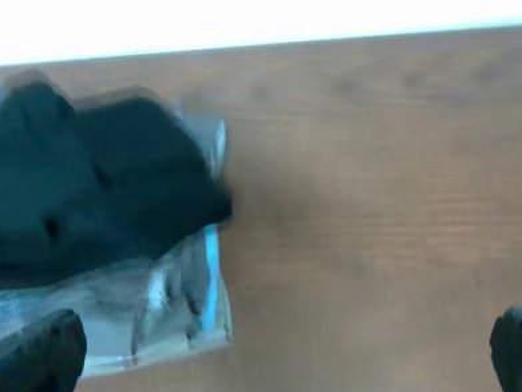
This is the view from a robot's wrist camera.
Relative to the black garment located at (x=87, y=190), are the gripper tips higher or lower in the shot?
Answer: lower
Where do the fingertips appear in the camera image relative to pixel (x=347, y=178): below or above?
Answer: below
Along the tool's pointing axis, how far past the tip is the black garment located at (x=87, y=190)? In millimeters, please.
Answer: 208 mm
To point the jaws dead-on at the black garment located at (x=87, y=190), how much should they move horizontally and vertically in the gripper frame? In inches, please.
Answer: left by 5.8 in / down by 2.9 in
